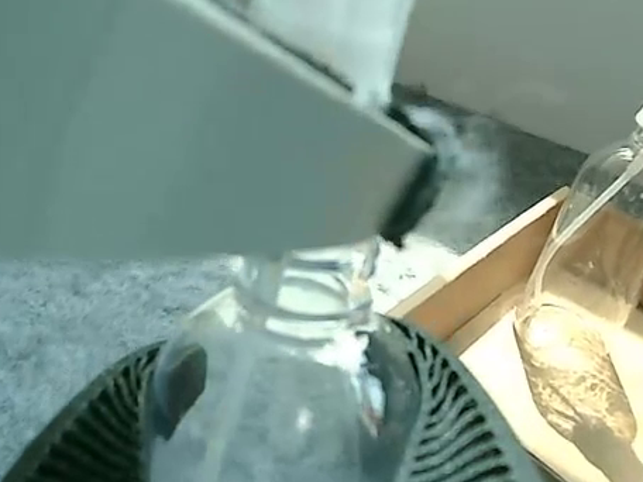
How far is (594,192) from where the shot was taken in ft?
0.798

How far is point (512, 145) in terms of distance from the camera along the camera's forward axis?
0.434m

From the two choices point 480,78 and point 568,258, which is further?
point 480,78

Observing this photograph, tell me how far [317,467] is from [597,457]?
0.177 meters

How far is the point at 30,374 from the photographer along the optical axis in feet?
0.780

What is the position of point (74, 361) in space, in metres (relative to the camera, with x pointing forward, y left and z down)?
(0.245, 0.095, 0.046)

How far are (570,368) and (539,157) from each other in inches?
7.56

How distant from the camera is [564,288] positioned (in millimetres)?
278

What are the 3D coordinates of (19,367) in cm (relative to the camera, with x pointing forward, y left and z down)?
(23.9, 11.3, 4.7)

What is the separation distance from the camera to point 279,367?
10.2cm

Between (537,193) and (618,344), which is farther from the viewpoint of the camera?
(537,193)

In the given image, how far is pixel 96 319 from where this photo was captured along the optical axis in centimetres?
26.3

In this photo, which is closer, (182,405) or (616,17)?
(182,405)

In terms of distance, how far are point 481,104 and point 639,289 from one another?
0.241 metres

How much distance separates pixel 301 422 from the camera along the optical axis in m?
0.102

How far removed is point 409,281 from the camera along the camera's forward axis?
1.010 ft

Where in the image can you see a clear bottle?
(282, 417)

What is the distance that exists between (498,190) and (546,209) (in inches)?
3.41
